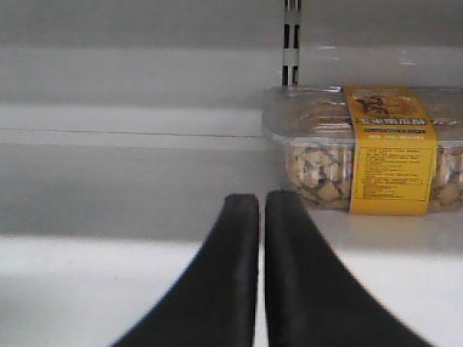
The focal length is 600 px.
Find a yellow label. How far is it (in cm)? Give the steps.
Position in the image: (395, 158)
Edges: (354, 152), (437, 148)
Apparent span = √((437 − 354)² + (152 − 148)²) = 83 px
Physical span ≈ 7.3 cm
Depth = focal length × physical span ÷ apparent span = 600 × 7.3 ÷ 83 = 52.8 cm
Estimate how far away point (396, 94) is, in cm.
64.0
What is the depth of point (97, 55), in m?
0.709
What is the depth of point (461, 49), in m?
0.677
